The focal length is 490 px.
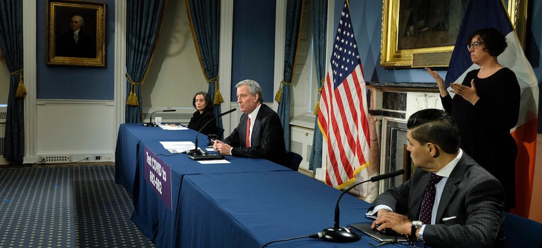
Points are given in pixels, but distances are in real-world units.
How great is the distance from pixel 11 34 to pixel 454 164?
639 centimetres

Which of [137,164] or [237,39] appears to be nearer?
[137,164]

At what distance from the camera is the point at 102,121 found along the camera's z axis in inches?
278

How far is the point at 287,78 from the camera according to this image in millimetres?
7504

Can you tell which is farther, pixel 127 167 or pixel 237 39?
pixel 237 39

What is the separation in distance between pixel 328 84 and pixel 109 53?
3.48m

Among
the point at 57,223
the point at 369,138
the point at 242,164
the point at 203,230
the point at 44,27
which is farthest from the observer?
the point at 44,27

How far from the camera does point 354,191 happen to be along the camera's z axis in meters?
5.51

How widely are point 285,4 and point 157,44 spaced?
2.07 metres

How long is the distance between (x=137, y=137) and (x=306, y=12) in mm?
3890

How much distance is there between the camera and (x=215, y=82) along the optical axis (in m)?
7.49

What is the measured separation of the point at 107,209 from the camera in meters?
4.48

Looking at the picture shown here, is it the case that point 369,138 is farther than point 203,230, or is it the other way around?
point 369,138

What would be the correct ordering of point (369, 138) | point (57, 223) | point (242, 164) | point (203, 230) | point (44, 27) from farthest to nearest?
point (44, 27) > point (369, 138) > point (57, 223) > point (242, 164) > point (203, 230)

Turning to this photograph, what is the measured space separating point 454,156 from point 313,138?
15.4 ft

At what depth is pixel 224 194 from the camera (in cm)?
232

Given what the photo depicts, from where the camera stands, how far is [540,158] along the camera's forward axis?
3352mm

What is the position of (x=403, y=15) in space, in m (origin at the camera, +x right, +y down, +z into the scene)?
(1.30, -1.06, 4.77)

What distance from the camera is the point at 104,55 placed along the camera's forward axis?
691 centimetres

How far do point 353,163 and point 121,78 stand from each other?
3.85 m

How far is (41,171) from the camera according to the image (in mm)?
6273

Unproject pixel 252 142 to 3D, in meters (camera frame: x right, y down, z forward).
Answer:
(-0.15, 0.15, 3.95)

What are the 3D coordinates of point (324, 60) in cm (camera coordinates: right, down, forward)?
(70, -84, 643)
